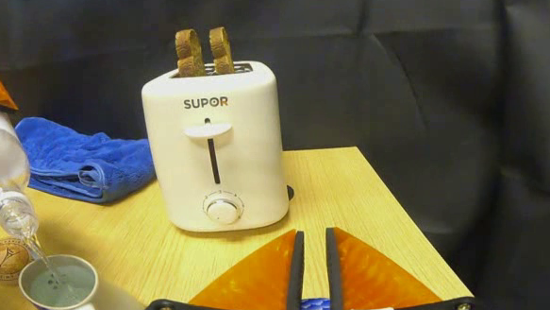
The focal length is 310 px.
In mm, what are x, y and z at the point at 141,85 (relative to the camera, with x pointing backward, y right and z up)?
(-449, -218, 117)

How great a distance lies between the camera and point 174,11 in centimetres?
40.0

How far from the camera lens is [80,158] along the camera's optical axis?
0.40 metres

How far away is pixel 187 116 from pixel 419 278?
0.23m

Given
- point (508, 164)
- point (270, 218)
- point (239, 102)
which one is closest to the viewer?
point (239, 102)

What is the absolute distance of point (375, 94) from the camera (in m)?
0.47

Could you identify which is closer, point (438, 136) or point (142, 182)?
point (142, 182)

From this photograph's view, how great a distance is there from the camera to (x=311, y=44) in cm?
44.6

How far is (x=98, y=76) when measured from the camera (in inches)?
16.97

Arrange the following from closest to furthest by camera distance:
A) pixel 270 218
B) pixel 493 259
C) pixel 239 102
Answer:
pixel 239 102 → pixel 270 218 → pixel 493 259

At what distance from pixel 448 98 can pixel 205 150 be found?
352 millimetres

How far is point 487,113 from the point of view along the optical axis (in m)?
0.35

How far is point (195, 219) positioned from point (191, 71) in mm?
169

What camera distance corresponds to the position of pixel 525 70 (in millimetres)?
267

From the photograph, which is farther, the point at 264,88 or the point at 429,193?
the point at 429,193

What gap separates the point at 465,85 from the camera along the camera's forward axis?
14.11 inches

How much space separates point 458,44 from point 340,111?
22.9 centimetres

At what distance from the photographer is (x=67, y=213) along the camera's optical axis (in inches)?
11.92

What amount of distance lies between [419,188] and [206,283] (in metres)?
0.39

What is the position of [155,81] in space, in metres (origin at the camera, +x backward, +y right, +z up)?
(-0.259, -0.113, 0.072)

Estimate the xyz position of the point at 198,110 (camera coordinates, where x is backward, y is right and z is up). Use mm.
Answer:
(-233, -61, 38)

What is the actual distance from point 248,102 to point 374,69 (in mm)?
298

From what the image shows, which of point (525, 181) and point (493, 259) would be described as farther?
point (493, 259)
